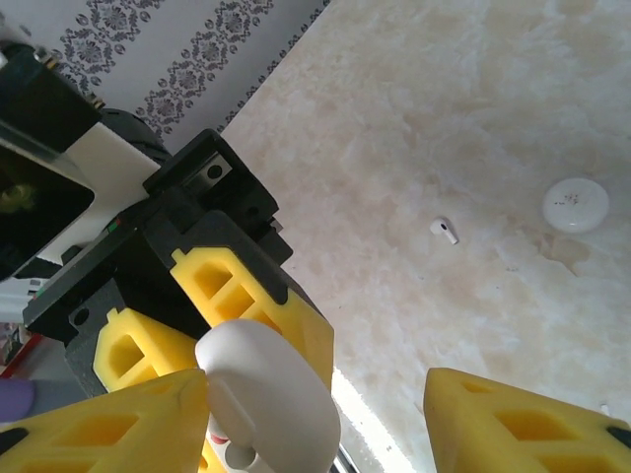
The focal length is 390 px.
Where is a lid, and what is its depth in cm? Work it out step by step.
Position in the image: (271, 395)
Edge pixels: (209, 405), (327, 390)
Size in pixels = sqrt((327 - 209)**2 + (405 - 390)**2) = 119 px
Real size ~ 2.8 cm
Depth = focal length * real size / size in pixels = 390 * 2.8 / 119 = 9.2 cm
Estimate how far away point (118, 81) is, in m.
0.592
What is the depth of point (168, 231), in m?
0.126
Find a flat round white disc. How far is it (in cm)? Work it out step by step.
Position in the image: (576, 205)
Edge pixels: (575, 177), (575, 233)
Size in pixels = 233 - 177 = 56 px
Real size ~ 5.0 cm
Depth = focal length * real size / size in pixels = 390 * 5.0 / 56 = 34.8 cm
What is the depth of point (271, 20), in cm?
66.5
